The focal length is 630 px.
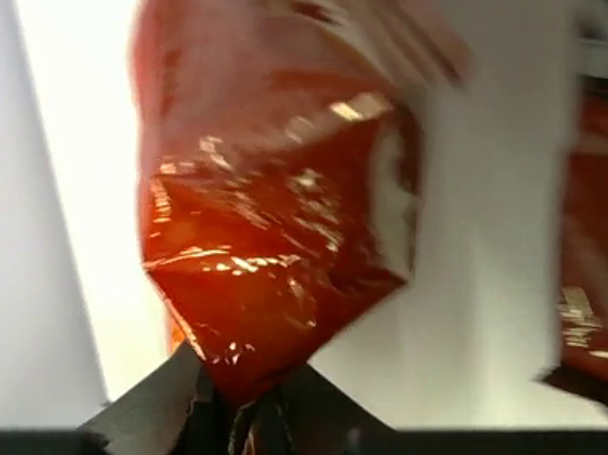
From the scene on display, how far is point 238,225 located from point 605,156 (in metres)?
0.085

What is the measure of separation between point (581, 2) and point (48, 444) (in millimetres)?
138

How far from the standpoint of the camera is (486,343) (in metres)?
0.181

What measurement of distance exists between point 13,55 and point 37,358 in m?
0.360

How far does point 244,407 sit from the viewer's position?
0.321 ft

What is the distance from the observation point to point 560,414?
0.162 metres

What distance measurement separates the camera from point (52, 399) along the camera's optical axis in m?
0.721

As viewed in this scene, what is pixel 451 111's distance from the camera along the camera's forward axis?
17.5cm

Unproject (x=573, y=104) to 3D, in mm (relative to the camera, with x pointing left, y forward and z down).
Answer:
(-58, 143, -27)

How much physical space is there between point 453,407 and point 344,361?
0.192 feet

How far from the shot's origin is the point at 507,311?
0.172 m

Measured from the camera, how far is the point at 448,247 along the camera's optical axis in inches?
7.34

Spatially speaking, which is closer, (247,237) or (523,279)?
(247,237)

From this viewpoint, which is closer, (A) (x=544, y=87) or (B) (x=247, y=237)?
(B) (x=247, y=237)

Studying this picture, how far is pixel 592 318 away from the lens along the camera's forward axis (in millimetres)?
144

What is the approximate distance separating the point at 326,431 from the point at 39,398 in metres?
0.731

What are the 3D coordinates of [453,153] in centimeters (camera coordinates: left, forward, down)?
(-4.1, 17.8, -2.0)

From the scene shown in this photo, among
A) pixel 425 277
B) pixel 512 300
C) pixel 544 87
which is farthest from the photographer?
pixel 425 277

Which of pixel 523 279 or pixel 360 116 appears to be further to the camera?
pixel 523 279

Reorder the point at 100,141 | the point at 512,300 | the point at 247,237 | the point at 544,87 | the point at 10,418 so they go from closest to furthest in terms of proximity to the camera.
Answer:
the point at 247,237
the point at 544,87
the point at 512,300
the point at 100,141
the point at 10,418

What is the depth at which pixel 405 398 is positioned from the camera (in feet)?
0.717

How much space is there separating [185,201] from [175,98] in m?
0.023

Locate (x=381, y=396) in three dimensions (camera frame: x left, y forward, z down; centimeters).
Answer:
(-2.8, 23.1, 6.2)
